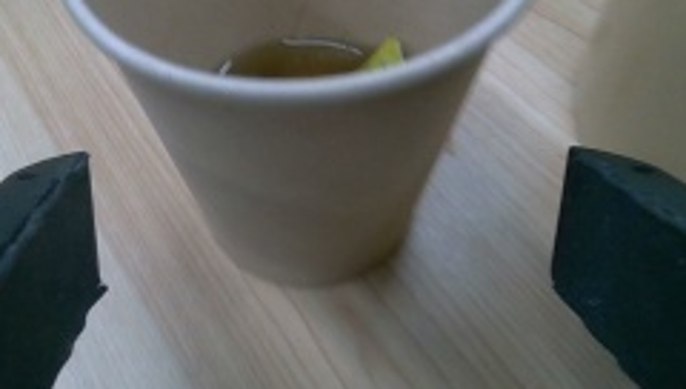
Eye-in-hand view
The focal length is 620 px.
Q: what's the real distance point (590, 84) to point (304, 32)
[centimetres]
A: Approximately 7.4cm.
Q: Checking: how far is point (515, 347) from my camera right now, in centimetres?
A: Its depth is about 14.3cm.
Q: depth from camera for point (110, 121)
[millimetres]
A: Estimated at 171mm.
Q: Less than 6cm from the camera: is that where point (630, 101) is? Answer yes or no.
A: No
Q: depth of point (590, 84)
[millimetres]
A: That's 164mm.
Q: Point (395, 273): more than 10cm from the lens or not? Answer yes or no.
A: Yes
